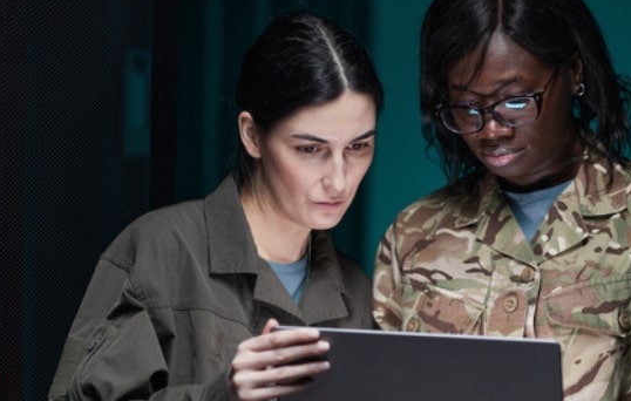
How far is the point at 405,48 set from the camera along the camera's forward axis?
3.24 m

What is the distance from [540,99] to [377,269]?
0.40 metres

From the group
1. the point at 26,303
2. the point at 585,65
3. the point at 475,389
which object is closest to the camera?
the point at 475,389

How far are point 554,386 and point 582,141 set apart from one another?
0.50 m

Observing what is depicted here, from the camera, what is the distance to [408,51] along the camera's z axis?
3230 mm

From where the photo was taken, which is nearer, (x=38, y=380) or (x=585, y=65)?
(x=585, y=65)

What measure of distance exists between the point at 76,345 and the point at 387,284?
49 centimetres

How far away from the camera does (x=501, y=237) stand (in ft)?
6.97

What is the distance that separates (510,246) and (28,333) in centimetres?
89

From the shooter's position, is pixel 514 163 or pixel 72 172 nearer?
pixel 514 163

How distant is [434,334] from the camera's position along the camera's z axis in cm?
174

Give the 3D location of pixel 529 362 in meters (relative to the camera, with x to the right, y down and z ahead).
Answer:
(0.26, 0.20, 1.74)

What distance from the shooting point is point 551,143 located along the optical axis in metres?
2.07

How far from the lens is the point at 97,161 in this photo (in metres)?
2.70

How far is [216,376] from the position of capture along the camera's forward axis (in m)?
1.95

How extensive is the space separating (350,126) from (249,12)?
99 cm

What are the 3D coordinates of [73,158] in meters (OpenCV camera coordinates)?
(-0.44, -0.08, 2.61)

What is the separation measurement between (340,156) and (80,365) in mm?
510

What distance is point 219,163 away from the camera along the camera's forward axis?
310 centimetres

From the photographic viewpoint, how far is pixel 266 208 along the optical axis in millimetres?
2322

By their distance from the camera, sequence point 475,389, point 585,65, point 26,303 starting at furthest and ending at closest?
point 26,303
point 585,65
point 475,389

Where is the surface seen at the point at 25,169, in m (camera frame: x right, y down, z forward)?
(-0.50, -0.05, 2.45)

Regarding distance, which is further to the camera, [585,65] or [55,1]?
[55,1]
